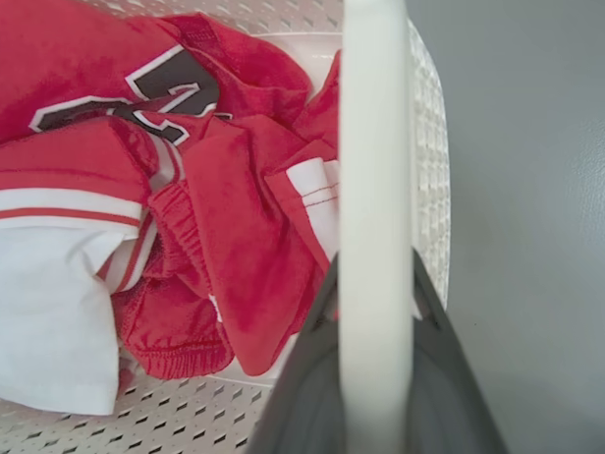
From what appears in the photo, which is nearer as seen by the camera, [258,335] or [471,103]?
[258,335]

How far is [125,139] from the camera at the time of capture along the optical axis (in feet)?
0.648

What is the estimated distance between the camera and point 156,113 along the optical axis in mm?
204

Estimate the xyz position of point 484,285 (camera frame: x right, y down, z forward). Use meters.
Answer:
(0.131, 0.042, 0.332)

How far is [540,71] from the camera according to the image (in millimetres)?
305

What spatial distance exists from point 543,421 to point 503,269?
0.113 m

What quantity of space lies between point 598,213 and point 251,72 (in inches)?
9.60

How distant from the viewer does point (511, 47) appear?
0.310 meters

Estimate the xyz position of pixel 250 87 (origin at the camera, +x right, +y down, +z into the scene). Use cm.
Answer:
(-2.0, -5.7, 20.2)

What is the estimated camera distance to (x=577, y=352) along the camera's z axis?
12.33 inches

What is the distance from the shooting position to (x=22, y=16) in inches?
6.90

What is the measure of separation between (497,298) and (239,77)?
0.776 feet

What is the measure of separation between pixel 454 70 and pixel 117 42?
0.738ft

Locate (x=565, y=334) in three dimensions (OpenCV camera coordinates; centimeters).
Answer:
(18.3, 7.5, 31.5)

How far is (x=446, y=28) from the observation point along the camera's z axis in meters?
0.323

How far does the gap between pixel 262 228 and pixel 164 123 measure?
6.1 centimetres

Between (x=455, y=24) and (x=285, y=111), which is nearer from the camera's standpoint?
(x=285, y=111)

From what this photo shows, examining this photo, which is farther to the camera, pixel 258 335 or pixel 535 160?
pixel 535 160

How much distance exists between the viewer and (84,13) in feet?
0.606

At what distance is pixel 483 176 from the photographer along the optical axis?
0.325m

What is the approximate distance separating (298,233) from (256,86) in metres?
0.064
